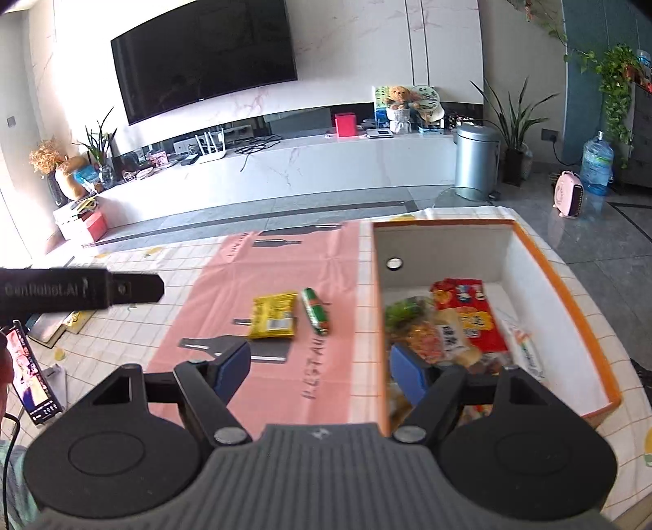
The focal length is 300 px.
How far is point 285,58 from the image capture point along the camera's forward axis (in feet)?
4.664

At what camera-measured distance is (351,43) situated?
4.671ft

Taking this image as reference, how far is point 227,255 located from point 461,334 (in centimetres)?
45.3

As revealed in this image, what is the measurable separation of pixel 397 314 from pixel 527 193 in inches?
70.16

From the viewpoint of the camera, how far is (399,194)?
1673 mm

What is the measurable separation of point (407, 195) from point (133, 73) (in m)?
1.949

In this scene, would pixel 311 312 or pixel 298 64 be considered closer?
pixel 311 312

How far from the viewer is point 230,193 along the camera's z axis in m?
1.799

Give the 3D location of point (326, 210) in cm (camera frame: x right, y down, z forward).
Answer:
(2.0, -34.5, 161.0)

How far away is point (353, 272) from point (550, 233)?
1325mm

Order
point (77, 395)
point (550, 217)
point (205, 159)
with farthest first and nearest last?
point (205, 159), point (550, 217), point (77, 395)

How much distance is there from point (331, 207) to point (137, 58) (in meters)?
1.654

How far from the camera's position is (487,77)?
4.826ft

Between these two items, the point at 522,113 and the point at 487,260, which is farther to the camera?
the point at 522,113

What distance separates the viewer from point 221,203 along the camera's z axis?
1840 millimetres

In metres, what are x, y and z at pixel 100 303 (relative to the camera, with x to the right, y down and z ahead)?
(-0.108, 0.013, 0.118)

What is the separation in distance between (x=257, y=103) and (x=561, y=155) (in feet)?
7.531

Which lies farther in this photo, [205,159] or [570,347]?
[205,159]

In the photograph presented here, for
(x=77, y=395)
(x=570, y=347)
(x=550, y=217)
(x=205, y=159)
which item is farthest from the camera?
(x=205, y=159)

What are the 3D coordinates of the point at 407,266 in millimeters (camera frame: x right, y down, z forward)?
(122, -13, 429)

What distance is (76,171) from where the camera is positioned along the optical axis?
1.698 meters

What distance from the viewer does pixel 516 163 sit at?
5.237 feet

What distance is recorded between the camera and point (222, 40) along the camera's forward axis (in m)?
1.329
